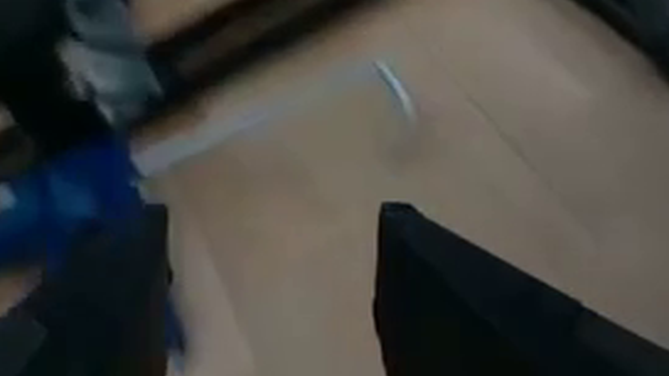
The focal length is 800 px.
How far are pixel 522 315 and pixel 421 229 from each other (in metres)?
0.024

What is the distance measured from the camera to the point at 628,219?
0.472 meters

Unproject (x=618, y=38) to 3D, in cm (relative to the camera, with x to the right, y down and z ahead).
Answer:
(18.0, -9.8, 54.8)

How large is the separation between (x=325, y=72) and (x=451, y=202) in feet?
0.492

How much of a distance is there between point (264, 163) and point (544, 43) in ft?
0.668

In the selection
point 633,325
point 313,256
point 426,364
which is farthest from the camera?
point 313,256

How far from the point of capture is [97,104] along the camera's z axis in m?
0.589

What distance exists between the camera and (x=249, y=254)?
20.28 inches

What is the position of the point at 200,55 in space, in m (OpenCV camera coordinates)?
(-0.106, -0.105, 0.625)

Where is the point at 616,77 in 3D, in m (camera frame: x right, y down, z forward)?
(0.171, -0.070, 0.530)

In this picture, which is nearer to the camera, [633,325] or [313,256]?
[633,325]

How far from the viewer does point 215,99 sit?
60.5 cm

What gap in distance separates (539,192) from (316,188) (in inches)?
5.31

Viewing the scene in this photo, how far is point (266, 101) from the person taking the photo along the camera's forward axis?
1.937 ft

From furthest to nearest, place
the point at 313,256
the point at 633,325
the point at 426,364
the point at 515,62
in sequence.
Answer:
the point at 515,62 → the point at 313,256 → the point at 633,325 → the point at 426,364

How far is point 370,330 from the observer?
1.531 feet

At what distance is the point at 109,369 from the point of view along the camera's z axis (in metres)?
0.068

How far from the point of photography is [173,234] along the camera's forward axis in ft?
1.769

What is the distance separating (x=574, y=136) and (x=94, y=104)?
1.081 feet

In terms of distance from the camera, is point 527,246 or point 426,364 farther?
point 527,246

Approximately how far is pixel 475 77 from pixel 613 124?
0.300 ft

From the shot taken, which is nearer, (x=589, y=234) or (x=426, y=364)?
(x=426, y=364)

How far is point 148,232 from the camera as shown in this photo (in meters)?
0.094
